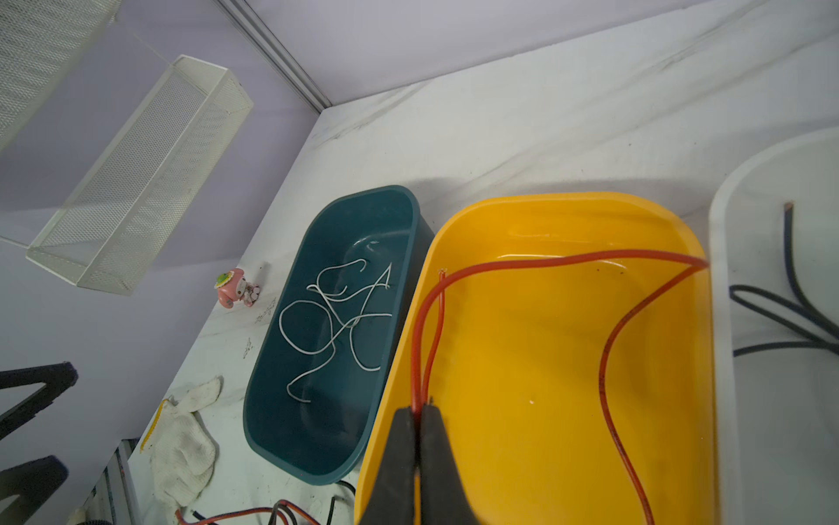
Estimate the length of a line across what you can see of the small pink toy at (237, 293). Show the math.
Real size ≈ 6.3 cm
Opposite edges: (220, 275), (250, 306)
Apparent size = √((250 − 220)² + (306 − 275)²) = 43 px
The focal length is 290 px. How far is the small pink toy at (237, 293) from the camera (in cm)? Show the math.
Depth = focal length × real size ÷ apparent size = 290 × 6.3 ÷ 43 = 42.5 cm
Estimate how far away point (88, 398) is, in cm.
47.5
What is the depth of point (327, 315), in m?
0.358
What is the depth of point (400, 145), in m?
0.441
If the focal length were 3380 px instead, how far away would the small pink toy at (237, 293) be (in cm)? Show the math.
Depth = focal length × real size ÷ apparent size = 3380 × 6.3 ÷ 43 = 495.2 cm
